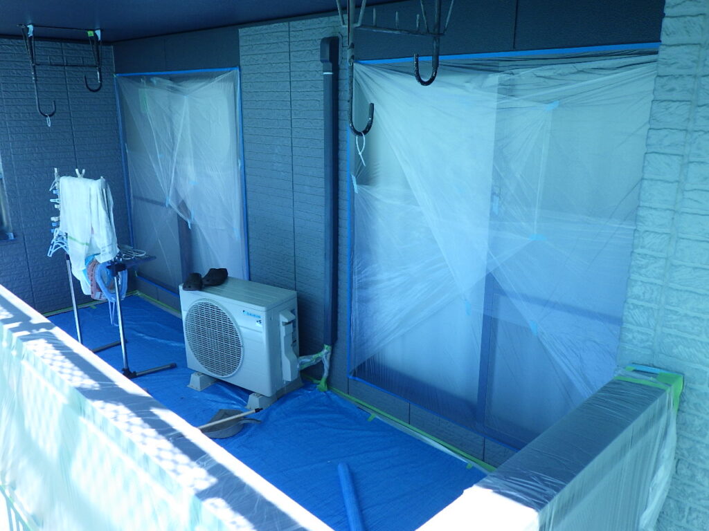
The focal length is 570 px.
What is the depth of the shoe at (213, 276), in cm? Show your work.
Edges: (202, 278), (228, 278)
Physical size parallel to the image plane ≈ 15.9 cm
Size in pixels = 228 − 202 = 26 px
Distance from the camera = focal length × physical size ÷ size in pixels = 570 × 15.9 ÷ 26 = 348.6 cm
